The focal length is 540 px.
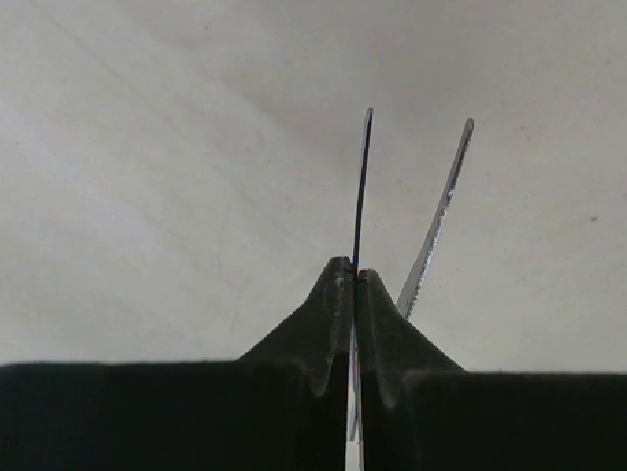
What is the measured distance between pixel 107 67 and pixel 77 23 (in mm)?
17

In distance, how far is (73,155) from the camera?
212mm

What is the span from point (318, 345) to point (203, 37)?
12.6cm

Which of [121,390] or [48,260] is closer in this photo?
[121,390]

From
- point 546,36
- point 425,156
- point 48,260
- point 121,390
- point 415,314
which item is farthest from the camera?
point 48,260

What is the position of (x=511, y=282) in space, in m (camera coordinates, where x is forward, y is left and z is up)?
(0.189, -0.072, -0.017)

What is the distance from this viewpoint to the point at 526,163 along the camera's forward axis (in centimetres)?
16.6

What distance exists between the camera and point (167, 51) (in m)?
0.180

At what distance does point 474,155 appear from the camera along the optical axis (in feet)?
0.555

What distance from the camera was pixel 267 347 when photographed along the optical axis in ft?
0.282

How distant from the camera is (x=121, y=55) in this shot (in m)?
0.185

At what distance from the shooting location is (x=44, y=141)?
21.2cm

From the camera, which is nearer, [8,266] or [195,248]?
[195,248]

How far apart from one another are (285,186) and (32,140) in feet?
0.337

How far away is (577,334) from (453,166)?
0.082 meters

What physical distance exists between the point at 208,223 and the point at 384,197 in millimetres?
70

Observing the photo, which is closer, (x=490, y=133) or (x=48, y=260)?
(x=490, y=133)

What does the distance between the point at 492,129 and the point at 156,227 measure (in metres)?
0.135

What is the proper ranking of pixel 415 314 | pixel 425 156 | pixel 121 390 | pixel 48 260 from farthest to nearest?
pixel 48 260 > pixel 415 314 > pixel 425 156 > pixel 121 390

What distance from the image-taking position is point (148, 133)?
19.8cm

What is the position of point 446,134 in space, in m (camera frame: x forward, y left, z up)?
(0.168, -0.043, 0.032)

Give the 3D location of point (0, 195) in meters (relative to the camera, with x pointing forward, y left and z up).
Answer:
(0.232, 0.130, 0.017)

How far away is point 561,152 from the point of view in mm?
161
